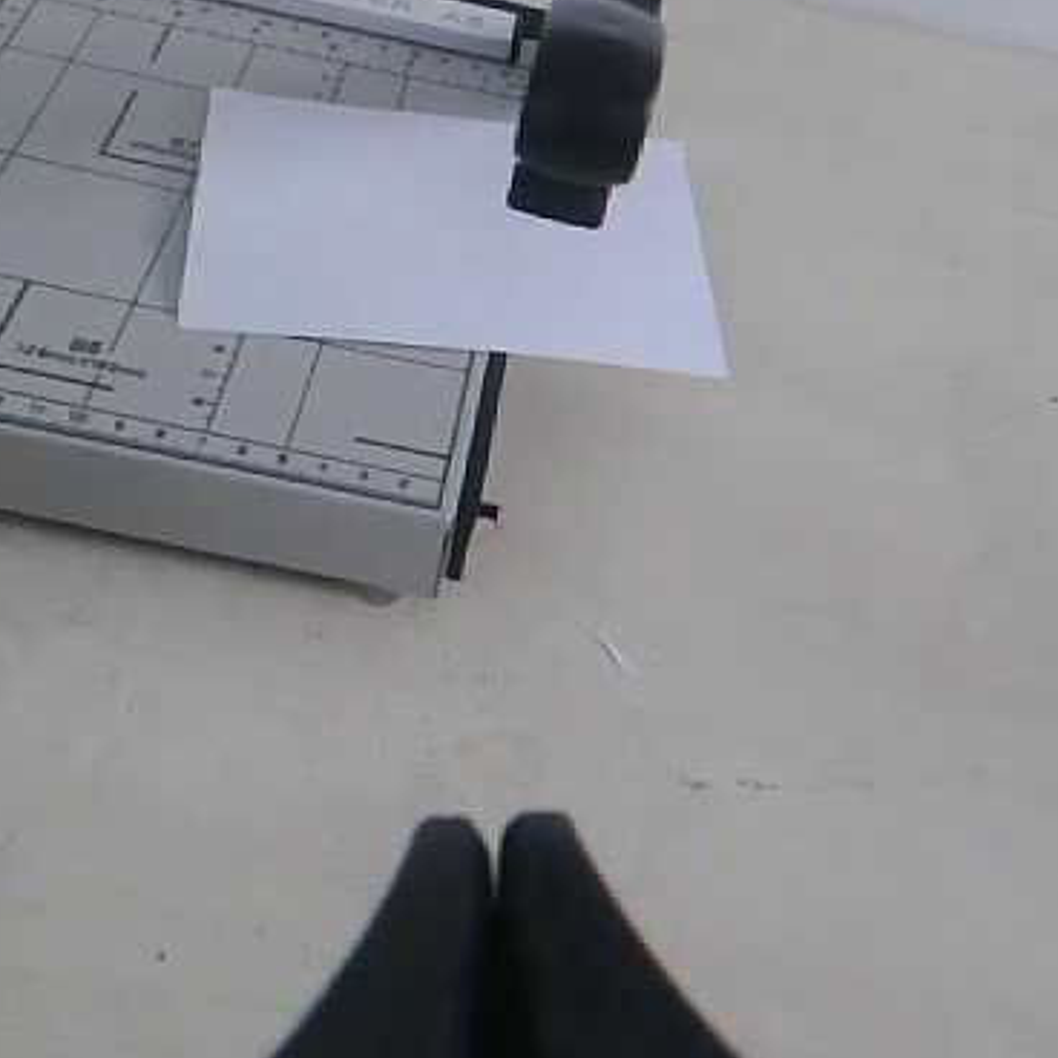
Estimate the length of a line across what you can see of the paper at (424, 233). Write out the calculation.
Physical span ≈ 14.9 cm
Opposite edges: (197, 208), (705, 266)
Span in pixels = √((705 - 197)² + (266 - 208)²) = 511 px
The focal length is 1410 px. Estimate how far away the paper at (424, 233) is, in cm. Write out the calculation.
Depth = focal length · physical span / span in pixels = 1410 · 14.9 / 511 = 41.1 cm
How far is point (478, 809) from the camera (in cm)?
33.4
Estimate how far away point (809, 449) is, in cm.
43.3
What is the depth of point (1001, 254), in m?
0.515
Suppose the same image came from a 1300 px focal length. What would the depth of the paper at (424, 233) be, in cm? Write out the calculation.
Depth = focal length · physical span / span in pixels = 1300 · 14.9 / 511 = 37.9 cm
